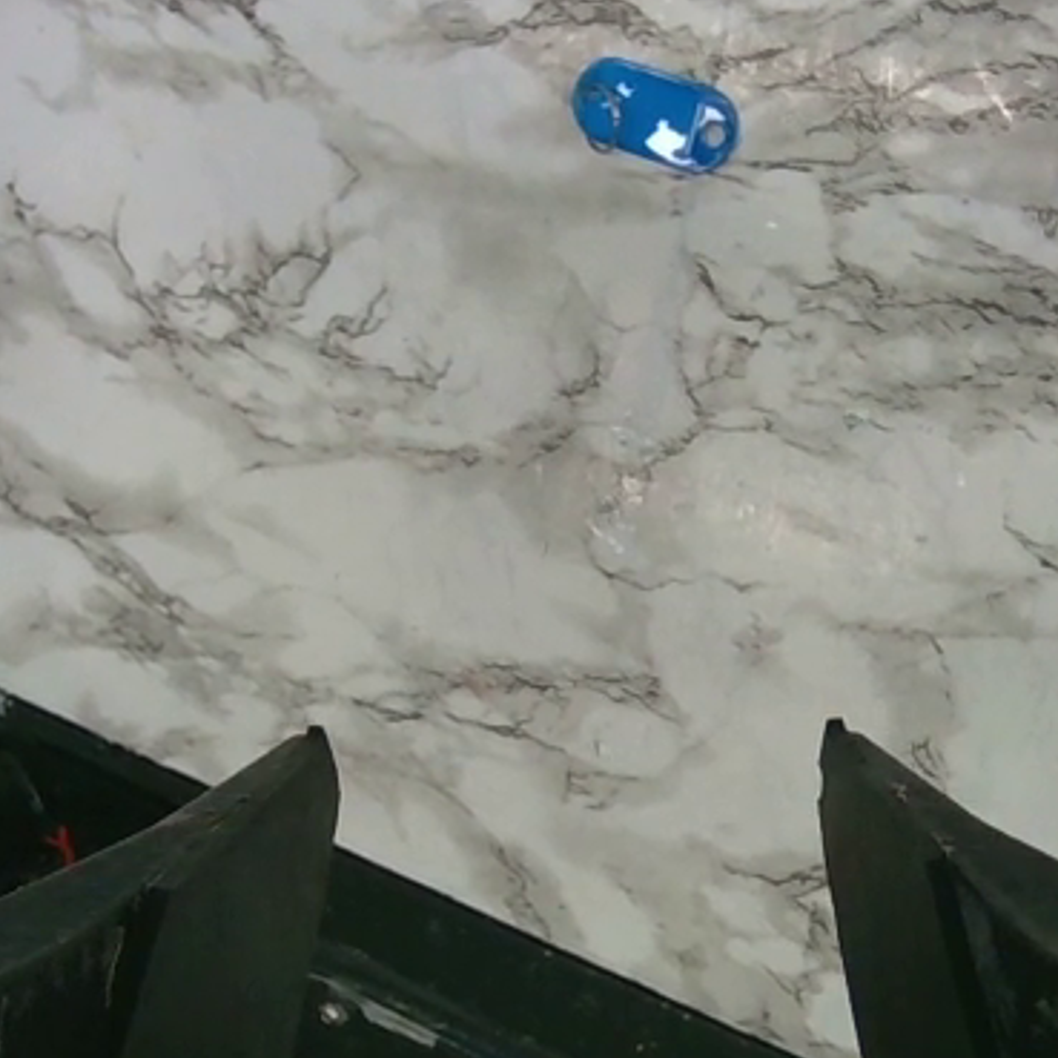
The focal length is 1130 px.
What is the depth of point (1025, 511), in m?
0.301
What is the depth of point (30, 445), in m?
0.454
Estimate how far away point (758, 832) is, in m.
0.365
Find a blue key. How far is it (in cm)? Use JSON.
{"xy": [675, 121], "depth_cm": 30.5}
